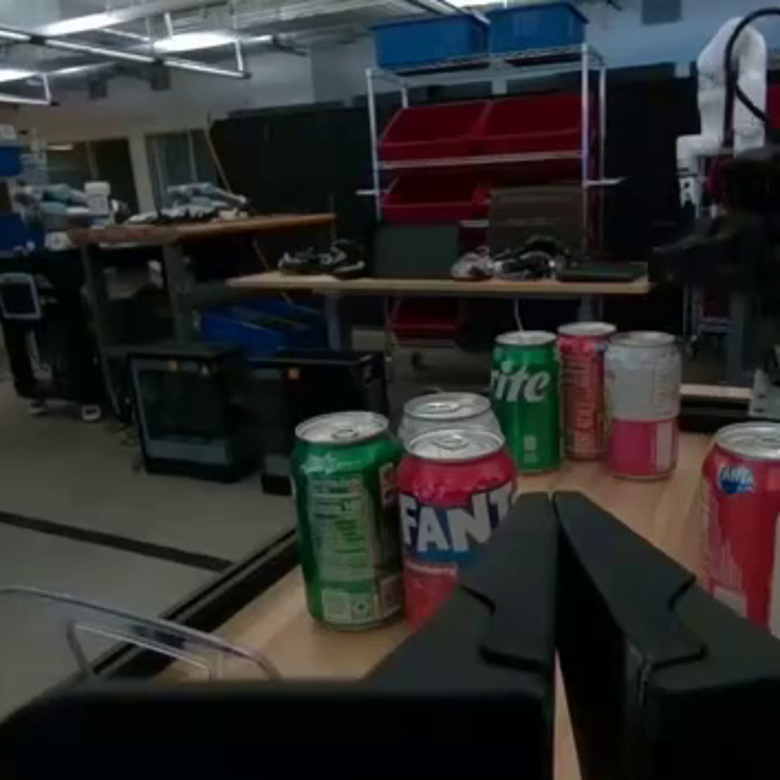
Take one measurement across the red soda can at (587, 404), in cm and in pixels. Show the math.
Real span: about 12.8 cm
Endpoints: (587, 322), (587, 459)
Span in the image = 459 - 322 = 137 px
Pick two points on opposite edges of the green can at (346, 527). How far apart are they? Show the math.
Real span: about 12.5 cm
Endpoints: (345, 412), (348, 628)
Span in the image = sqrt((348 - 345)^2 + (628 - 412)^2) = 216 px
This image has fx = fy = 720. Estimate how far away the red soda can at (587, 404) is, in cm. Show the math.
Depth = focal length * real span / span in the image = 720 * 12.8 / 137 = 67.3 cm
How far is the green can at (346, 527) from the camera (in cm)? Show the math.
Depth = focal length * real span / span in the image = 720 * 12.5 / 216 = 41.7 cm
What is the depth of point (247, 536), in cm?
255.4
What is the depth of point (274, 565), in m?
0.49
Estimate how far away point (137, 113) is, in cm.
516.1
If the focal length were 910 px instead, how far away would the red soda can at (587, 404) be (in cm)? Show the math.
Depth = focal length * real span / span in the image = 910 * 12.8 / 137 = 85.0 cm
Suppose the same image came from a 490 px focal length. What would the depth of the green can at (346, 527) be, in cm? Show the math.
Depth = focal length * real span / span in the image = 490 * 12.5 / 216 = 28.4 cm
